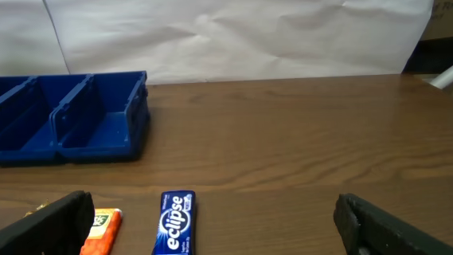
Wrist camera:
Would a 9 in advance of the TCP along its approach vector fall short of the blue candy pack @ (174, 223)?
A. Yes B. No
B
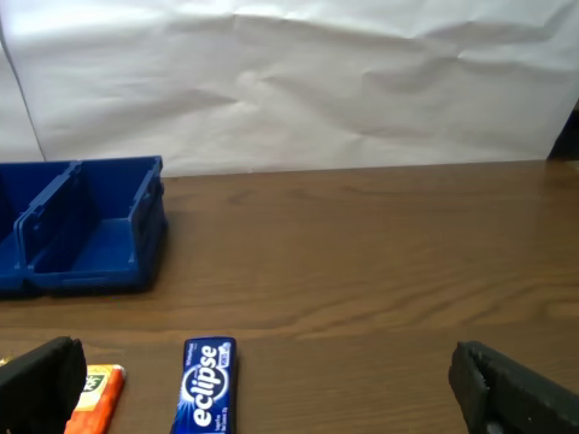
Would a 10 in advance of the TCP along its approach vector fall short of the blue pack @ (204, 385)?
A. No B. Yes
A
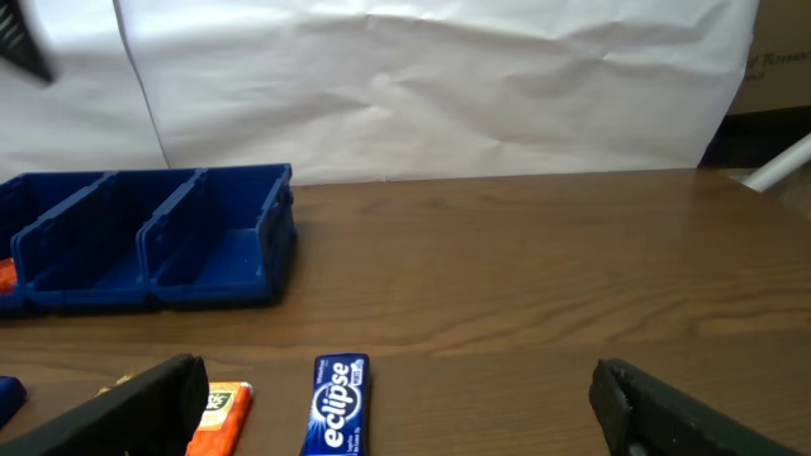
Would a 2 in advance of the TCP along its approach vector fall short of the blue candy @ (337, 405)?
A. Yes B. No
A
